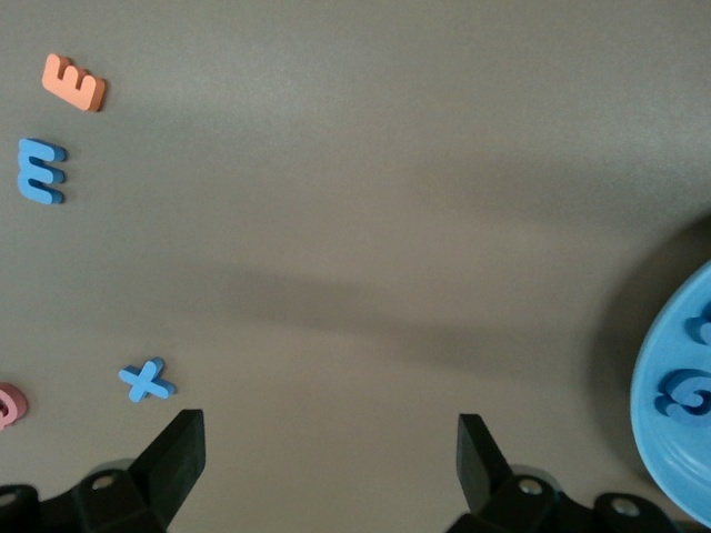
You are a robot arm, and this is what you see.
- How far do the fingertips need to slide left or right to match up with the orange letter (centimeters)? Digits only. Count right as positive.
= -15.6
- how far forward must the claw go to be level with the blue plate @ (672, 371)
Give it in centimeters. Digits only.
= 7.2
- Looking at the gripper, is the blue plate off to its left or its right?
= right
